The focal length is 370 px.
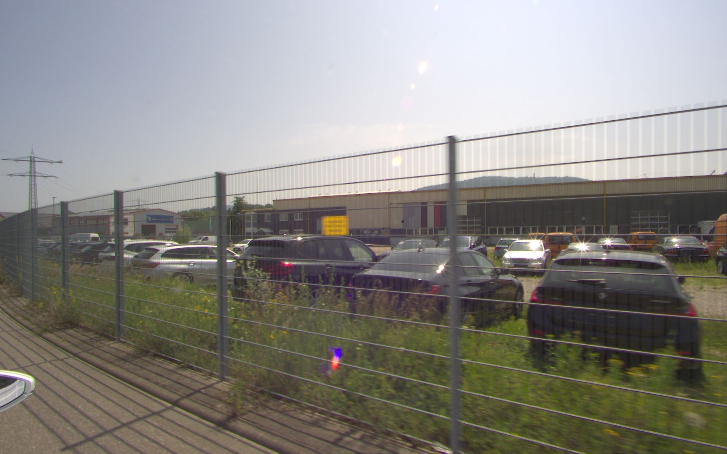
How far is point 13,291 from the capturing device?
9963 mm

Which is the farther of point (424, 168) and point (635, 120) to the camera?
point (424, 168)

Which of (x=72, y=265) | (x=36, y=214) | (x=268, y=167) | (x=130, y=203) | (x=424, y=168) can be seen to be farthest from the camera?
(x=36, y=214)

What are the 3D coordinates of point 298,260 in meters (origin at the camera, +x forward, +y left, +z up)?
(3.21, 0.57, -0.22)

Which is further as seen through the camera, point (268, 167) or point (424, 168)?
point (268, 167)

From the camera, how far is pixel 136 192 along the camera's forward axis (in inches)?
194

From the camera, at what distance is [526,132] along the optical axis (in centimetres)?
222

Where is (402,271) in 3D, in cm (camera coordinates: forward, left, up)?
(265, -27, -25)

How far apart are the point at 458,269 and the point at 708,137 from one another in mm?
1397

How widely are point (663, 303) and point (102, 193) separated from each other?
734 centimetres

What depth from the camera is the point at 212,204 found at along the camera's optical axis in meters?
3.82

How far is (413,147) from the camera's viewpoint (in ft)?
8.49

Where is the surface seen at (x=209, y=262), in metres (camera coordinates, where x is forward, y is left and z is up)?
(11.70, 4.85, -0.88)

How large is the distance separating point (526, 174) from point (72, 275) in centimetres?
749

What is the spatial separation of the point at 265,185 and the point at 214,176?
0.77 metres

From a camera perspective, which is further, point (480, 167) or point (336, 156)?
point (336, 156)

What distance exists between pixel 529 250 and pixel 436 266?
56.8ft

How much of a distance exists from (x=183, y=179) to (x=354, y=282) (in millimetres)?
2891

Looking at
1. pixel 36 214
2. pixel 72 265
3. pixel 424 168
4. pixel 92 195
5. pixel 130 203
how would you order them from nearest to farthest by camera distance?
pixel 424 168 → pixel 130 203 → pixel 92 195 → pixel 72 265 → pixel 36 214

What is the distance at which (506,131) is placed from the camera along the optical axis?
7.44 feet

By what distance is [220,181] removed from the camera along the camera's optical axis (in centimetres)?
383

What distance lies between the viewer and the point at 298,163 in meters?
3.22

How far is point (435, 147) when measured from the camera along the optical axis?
2.70 m
